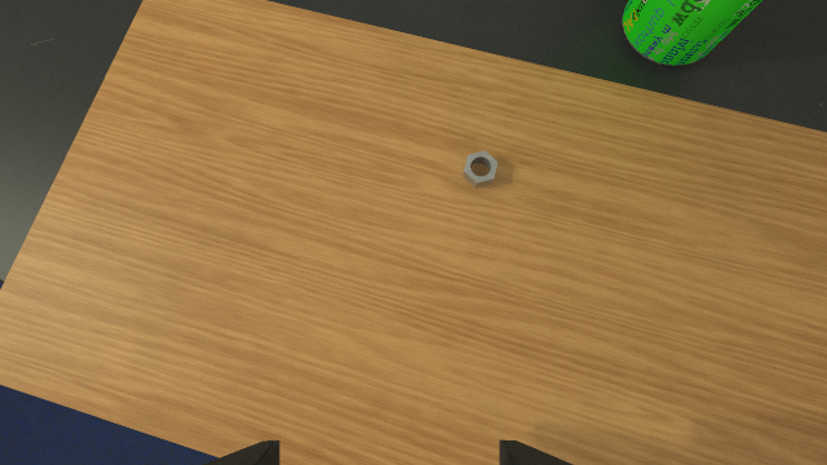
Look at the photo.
What side-to-side motion aligns the claw with pixel (801, 120)? I need it in cm. Leave out the unit. Count left as positive.
=> -22.0
right shift needed to reach the nut @ (485, 160)?
=> yep
How far do I need to slide sideways to line up with pixel (253, 423)? I need it in cm. Leave out the unit. Count left as positive.
=> 6.8
